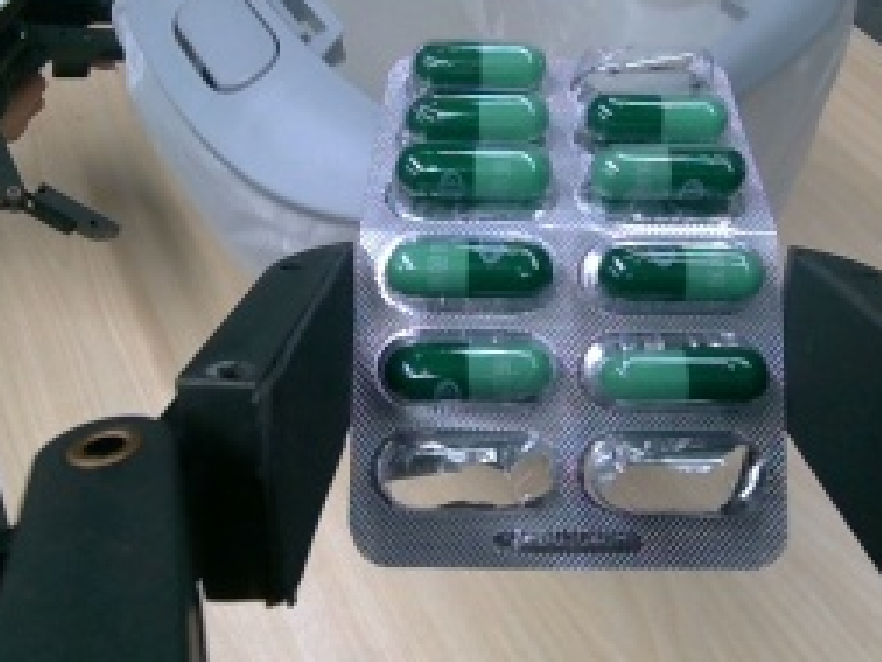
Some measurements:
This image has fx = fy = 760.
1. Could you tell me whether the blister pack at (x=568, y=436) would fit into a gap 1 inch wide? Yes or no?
no
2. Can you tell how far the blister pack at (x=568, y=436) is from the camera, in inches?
It's roughly 3.3 inches from the lens.
